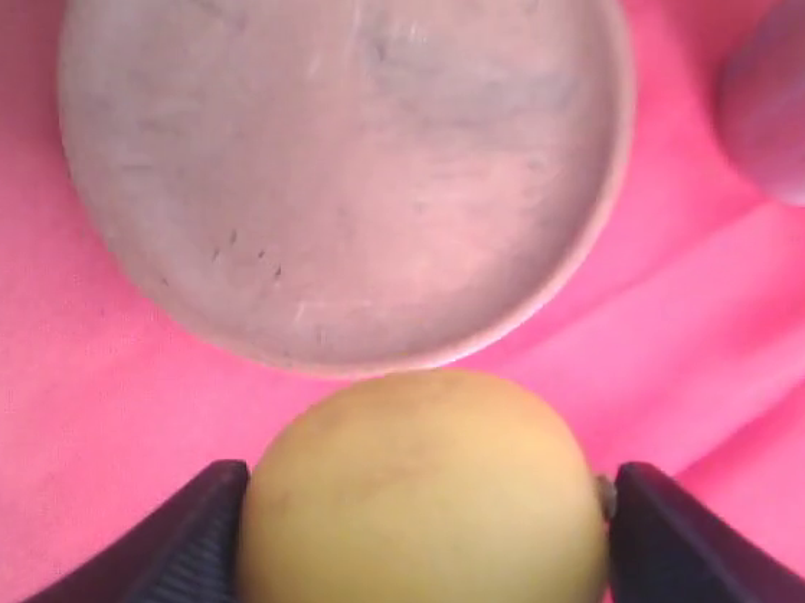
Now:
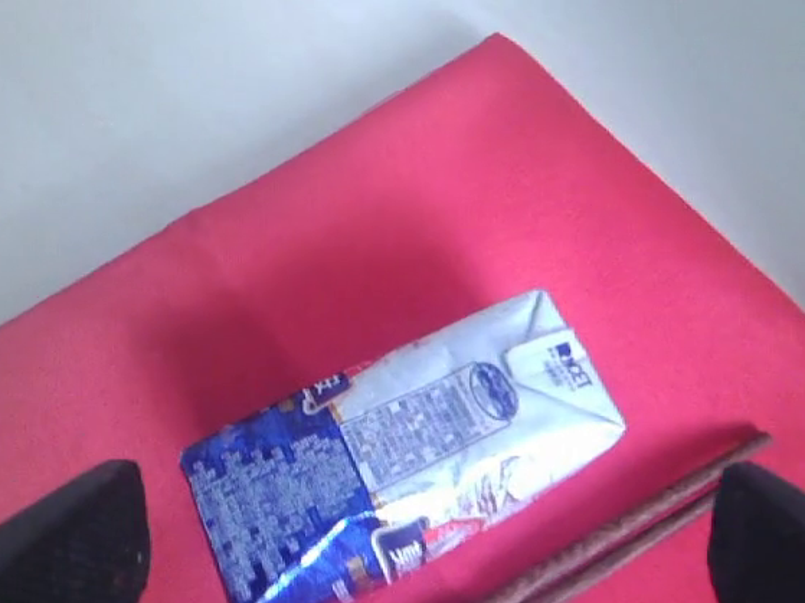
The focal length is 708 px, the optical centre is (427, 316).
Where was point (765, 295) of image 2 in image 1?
out of view
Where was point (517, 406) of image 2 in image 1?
out of view
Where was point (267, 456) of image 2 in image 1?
out of view
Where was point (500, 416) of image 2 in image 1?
out of view
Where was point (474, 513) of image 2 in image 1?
out of view
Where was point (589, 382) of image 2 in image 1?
out of view
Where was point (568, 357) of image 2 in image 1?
out of view
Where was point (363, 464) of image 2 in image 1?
out of view
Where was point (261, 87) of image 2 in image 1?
out of view
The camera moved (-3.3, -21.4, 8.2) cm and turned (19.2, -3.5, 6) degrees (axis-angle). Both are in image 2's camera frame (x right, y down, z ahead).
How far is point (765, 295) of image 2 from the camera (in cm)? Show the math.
Match in image 1: out of view, so can't triangulate
Depth by eye ≈ 23.4 cm
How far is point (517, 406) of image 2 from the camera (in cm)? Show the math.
Match in image 1: out of view, so can't triangulate
Depth by eye ≈ 17.1 cm
